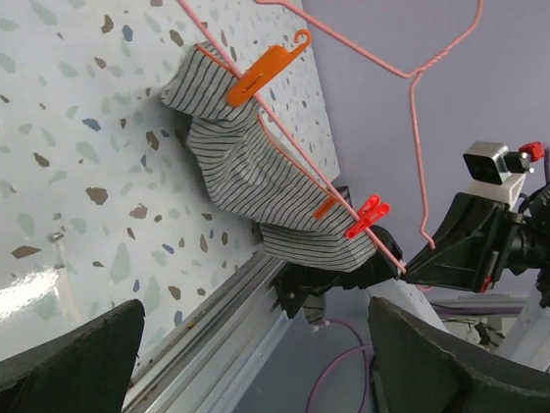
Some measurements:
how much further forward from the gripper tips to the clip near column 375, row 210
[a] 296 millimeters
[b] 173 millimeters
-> [b] 173 millimeters
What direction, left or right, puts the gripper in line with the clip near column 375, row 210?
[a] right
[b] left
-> [a] right
